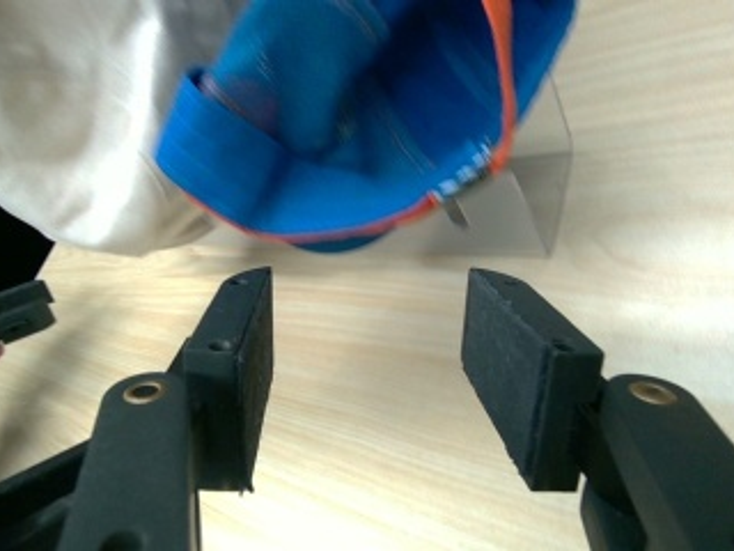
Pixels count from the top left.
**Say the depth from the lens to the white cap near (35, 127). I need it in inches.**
8.1 inches

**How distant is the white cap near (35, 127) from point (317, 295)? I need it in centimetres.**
17.5 centimetres

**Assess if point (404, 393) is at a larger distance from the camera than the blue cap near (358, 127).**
Yes

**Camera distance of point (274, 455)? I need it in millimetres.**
275 millimetres

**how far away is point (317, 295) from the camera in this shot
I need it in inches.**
12.4 inches

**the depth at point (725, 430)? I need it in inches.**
7.4 inches

